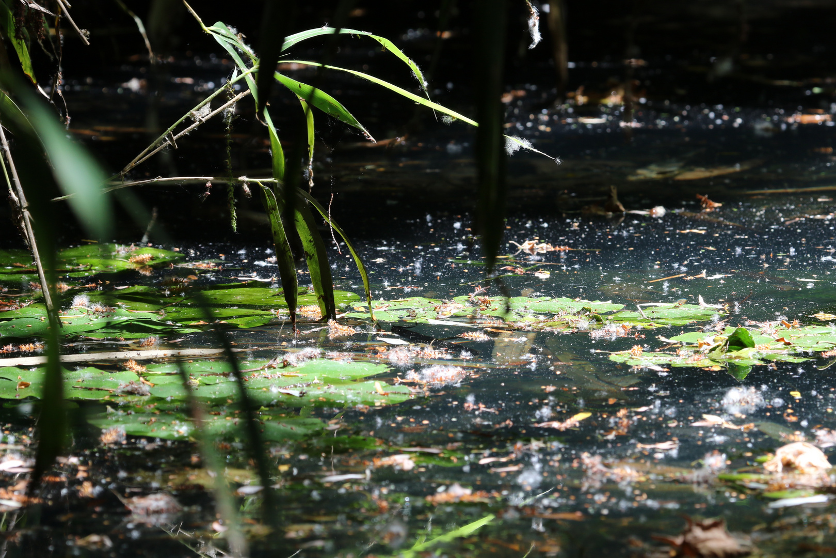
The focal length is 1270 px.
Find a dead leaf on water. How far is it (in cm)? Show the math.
Location: (565, 422)
Endpoints: (535, 425), (591, 416)
Apparent size = sqrt((591 - 535)^2 + (425 - 416)^2) = 57 px
Real size ≈ 6.4 cm
Distance from the camera = focal length * real size / apparent size = 1270 * 6.4 / 57 = 142.6 cm
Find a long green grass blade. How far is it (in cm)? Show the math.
Location: (421, 101)
Endpoints: (286, 60), (559, 160)
Apparent size = sqrt((559 - 286)^2 + (160 - 60)^2) = 291 px
Real size ≈ 32.5 cm
Distance from the camera = focal length * real size / apparent size = 1270 * 32.5 / 291 = 141.8 cm
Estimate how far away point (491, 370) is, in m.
1.600
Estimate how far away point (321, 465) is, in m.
1.341
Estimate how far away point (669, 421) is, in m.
1.437
